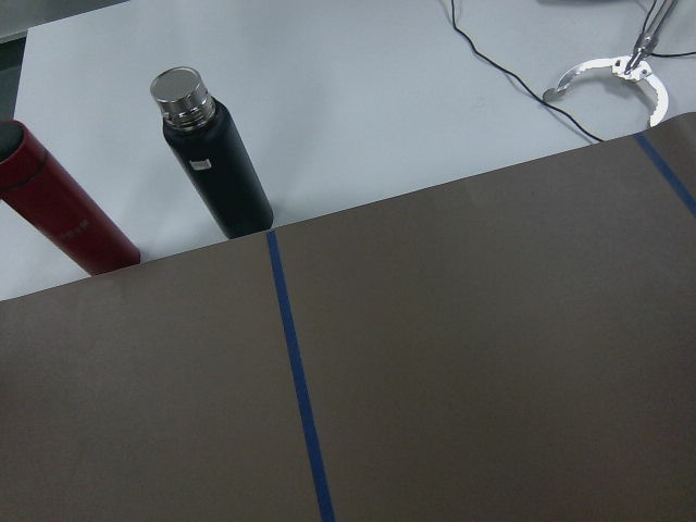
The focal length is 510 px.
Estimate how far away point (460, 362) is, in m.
0.404
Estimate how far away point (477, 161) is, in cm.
55.9
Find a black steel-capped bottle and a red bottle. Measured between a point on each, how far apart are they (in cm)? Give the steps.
Black steel-capped bottle: at (212, 158), depth ≈ 46.1 cm
Red bottle: at (59, 216), depth ≈ 45.2 cm
Gap in the image plane ≈ 14.6 cm
Depth gap = 46.1 − 45.2 = 0.9 cm
Distance = √(gap in the image plane² + depth gap²) = √(14.6² + 0.9²) = 14.6 cm
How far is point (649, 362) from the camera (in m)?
0.384
